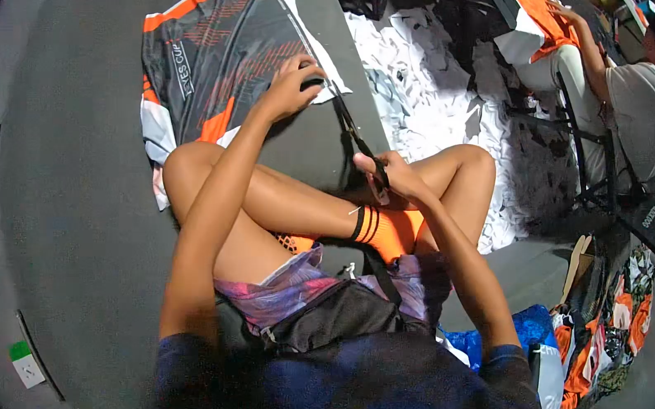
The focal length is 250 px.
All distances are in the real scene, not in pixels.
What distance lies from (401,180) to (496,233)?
76.6 centimetres

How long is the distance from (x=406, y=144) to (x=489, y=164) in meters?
0.387

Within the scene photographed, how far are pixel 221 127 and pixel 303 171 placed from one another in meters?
0.189

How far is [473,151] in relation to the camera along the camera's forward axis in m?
0.446

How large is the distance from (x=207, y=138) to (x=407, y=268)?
450mm

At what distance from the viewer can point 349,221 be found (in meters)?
0.434

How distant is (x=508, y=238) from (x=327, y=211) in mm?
870

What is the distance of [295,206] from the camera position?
15.75 inches

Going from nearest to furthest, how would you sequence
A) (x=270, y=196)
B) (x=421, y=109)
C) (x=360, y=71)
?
(x=270, y=196) < (x=360, y=71) < (x=421, y=109)

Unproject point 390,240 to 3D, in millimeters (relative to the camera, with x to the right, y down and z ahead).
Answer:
(115, 66, 449)

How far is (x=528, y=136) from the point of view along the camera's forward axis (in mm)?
838

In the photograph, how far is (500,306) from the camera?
288 millimetres

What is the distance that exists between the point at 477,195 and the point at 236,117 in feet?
1.638

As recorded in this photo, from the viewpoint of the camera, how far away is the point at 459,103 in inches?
33.21

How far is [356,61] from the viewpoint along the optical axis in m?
0.482

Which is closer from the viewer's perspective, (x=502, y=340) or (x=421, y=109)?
(x=502, y=340)

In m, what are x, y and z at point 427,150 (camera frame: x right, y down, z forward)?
(0.339, -0.184, 0.802)

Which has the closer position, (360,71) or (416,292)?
(416,292)

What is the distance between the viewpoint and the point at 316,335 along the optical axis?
1.193 ft

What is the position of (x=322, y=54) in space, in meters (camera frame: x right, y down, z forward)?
(-0.011, -0.307, 0.456)

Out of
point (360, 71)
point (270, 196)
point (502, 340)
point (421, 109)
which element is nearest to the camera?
point (502, 340)

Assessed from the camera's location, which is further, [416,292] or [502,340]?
[416,292]

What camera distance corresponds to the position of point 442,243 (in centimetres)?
37.1
